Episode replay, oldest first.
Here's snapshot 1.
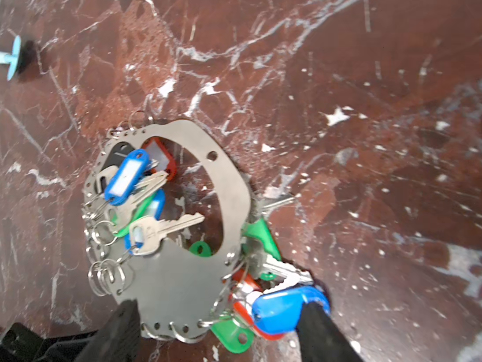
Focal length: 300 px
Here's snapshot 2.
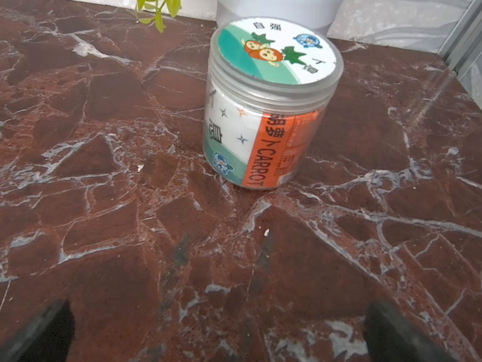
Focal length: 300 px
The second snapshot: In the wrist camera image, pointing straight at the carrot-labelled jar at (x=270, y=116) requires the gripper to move up.
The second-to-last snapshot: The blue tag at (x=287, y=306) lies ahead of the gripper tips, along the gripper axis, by two inches.
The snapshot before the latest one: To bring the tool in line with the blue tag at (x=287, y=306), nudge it right.
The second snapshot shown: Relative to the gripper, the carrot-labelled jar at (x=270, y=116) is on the right.
